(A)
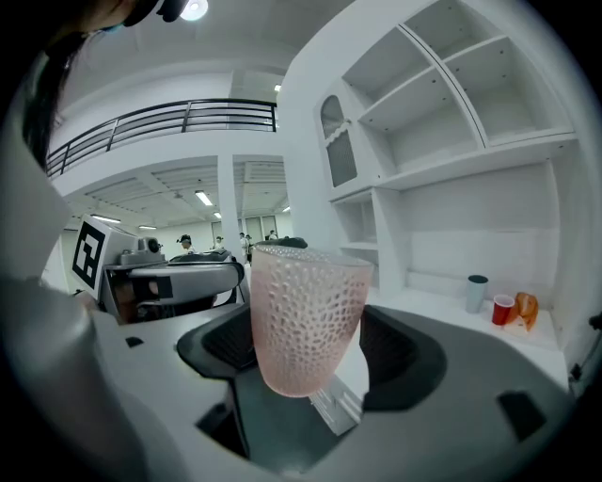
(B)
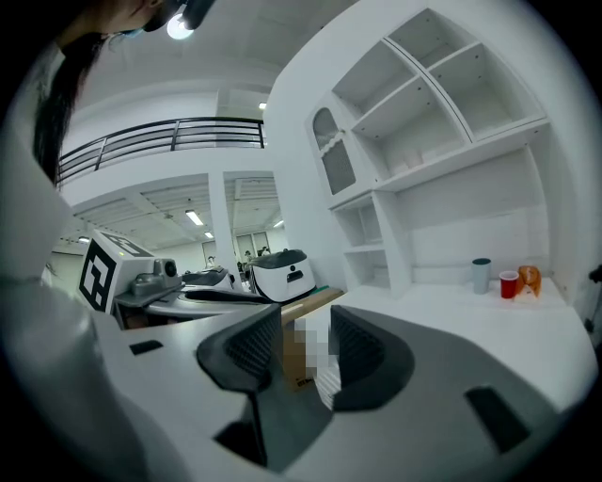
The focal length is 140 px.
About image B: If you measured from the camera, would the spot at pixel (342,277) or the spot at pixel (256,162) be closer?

spot at pixel (342,277)

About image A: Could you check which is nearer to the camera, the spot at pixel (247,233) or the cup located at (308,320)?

cup located at (308,320)

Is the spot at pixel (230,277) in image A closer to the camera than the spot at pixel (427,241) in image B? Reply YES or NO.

YES

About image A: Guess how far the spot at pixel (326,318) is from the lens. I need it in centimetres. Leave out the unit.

6.6

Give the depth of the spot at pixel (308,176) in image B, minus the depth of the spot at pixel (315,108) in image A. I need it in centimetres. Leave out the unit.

63.5

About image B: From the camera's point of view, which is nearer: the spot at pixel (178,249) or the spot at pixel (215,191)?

spot at pixel (215,191)

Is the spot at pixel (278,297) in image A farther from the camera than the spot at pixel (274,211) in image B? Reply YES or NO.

NO

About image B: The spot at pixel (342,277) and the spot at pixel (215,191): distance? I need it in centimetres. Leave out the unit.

189.5

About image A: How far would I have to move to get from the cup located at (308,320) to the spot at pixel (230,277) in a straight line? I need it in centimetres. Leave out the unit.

8.6

